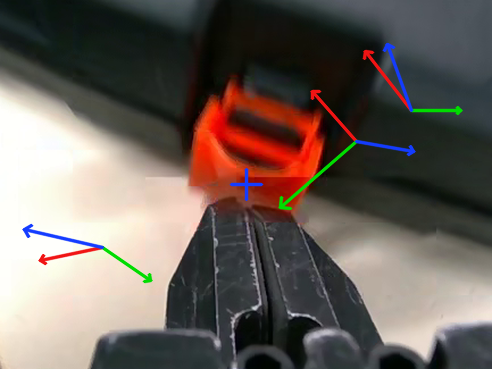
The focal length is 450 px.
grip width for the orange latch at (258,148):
2.7 centimeters
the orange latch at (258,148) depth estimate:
9.6 centimeters
